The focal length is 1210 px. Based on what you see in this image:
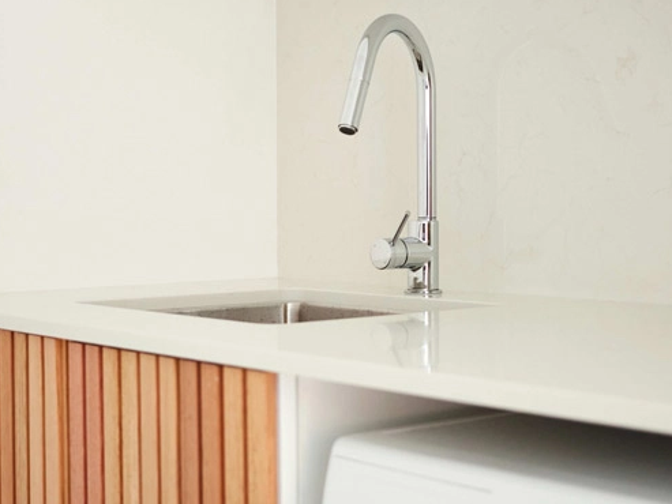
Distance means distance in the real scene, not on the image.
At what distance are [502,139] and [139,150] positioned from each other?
70cm

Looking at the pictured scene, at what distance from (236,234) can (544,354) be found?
1243mm

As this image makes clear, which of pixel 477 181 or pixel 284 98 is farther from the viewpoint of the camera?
pixel 284 98

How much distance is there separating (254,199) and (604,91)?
0.84 m

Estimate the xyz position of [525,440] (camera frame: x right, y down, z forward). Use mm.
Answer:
(197, 197, 1254)

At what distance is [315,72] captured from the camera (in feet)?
7.62

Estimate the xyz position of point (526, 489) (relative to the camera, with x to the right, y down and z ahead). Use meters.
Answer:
(0.17, 0.21, 1.06)

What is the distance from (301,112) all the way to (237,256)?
0.31m

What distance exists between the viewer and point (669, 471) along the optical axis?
1.09 metres

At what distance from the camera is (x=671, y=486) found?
1.03 metres

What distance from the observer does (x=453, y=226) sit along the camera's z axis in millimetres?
2037

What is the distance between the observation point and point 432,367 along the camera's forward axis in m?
1.11

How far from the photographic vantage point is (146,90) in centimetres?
224

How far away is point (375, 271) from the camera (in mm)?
2198

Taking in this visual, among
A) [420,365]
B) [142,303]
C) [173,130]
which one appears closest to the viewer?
[420,365]

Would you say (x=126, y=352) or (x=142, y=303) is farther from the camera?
(x=142, y=303)

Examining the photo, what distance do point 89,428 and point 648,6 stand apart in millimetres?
966

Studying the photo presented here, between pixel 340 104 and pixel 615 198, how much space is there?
26.4 inches

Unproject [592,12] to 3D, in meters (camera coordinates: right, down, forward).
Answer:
(0.38, -0.36, 1.78)

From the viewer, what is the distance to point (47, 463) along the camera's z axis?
1642 mm

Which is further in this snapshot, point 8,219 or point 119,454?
point 8,219

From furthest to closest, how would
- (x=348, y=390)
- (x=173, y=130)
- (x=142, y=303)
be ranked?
(x=173, y=130) → (x=142, y=303) → (x=348, y=390)

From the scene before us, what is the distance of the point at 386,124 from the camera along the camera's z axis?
2.17 metres
